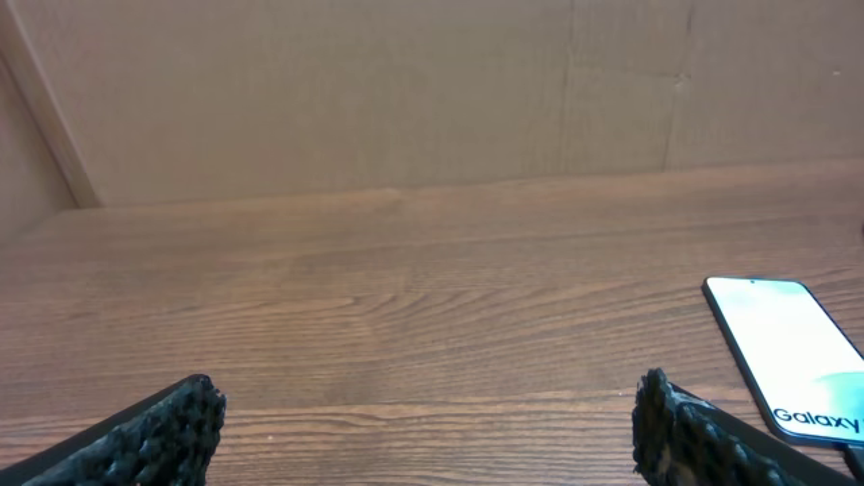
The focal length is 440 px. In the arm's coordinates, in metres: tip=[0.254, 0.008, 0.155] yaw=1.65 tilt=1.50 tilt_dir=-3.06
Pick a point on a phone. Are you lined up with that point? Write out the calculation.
Phone: at (797, 355)
Going straight down, the gripper lands: below the picture
Gap right in the picture ≈ 0.234 m
Gap up in the picture ≈ 0.147 m
Picture right, in the arm's axes = (cos(yaw), sin(yaw)) = (cos(1.65), sin(1.65)) = (-0.079, 0.997)
Picture up, in the arm's axes = (-sin(yaw), cos(yaw)) = (-0.997, -0.079)
Move = gap right * picture right + gap up * picture up = 0.234 * (-0.079, 0.997) + 0.147 * (-0.997, -0.079) = (-0.165, 0.222) m
Target = tip + move = (0.254, 0.008) + (-0.165, 0.222) = (0.089, 0.230) m
Distance to move = sqrt((-0.165)^2 + 0.222^2) = 0.277 m
Lined up (within 0.02 m)? 0.277 >= 0.02, so no
